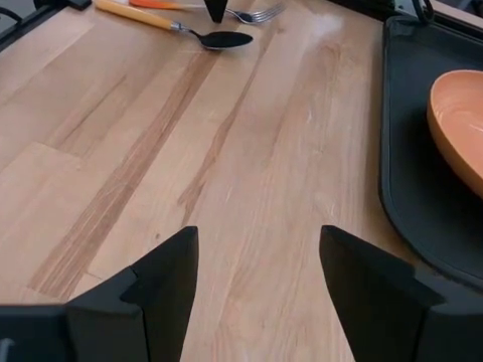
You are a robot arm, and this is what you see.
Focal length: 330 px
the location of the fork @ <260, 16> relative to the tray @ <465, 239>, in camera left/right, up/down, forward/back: 167 mm to the left, 274 mm up and 148 mm forward
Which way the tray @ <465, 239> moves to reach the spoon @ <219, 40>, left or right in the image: left.
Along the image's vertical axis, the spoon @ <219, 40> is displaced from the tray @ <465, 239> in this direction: up.
